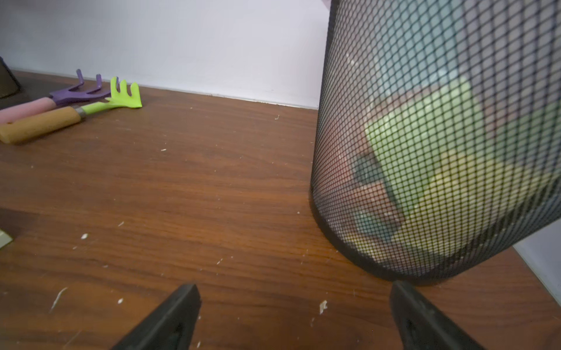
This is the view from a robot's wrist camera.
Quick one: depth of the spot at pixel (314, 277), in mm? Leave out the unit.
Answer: 183
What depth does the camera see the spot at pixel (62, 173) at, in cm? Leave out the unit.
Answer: 24.9
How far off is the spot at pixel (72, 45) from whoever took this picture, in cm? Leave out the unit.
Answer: 42.7
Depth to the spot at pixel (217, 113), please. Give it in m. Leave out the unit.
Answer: 0.409
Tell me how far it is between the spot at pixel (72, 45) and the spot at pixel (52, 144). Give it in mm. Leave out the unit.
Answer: 287
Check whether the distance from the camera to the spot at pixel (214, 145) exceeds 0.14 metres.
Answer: yes
